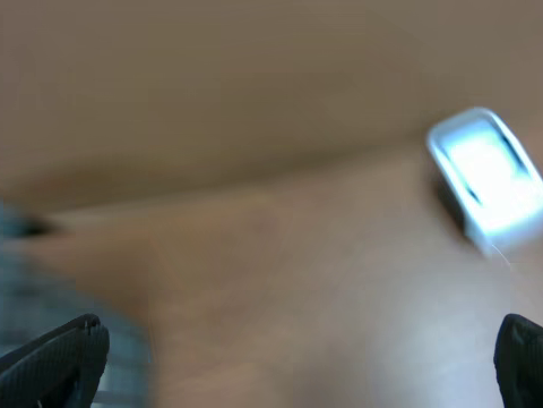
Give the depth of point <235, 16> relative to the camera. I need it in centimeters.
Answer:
About 34.9 cm from the camera.
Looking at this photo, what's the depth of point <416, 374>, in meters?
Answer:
Depth: 0.385 m.
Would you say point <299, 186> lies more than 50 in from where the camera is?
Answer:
no
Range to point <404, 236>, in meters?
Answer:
Depth: 0.457 m.
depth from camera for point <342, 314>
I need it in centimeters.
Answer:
The camera is 43.6 cm from point <342, 314>.
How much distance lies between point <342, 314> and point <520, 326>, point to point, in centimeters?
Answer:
~37.4 cm
